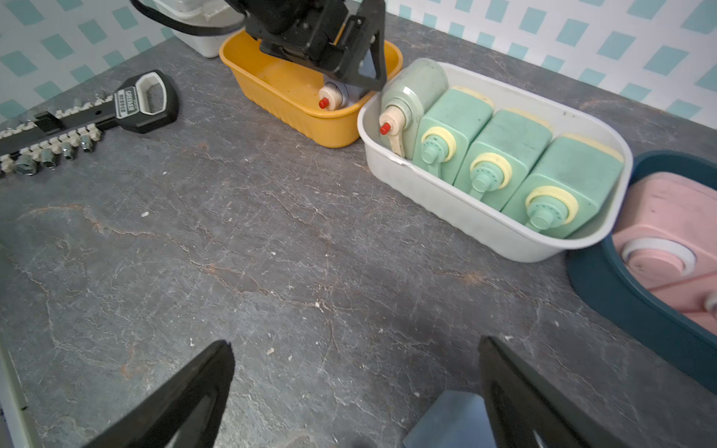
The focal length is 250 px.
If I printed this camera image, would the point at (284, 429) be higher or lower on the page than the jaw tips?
Lower
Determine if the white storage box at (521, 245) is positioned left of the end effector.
No
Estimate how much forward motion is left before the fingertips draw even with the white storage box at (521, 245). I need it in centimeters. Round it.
About 13 centimeters
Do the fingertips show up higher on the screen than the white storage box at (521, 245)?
No
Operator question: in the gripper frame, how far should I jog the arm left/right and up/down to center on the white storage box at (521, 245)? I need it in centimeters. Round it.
15 centimeters to the right and 3 centimeters down
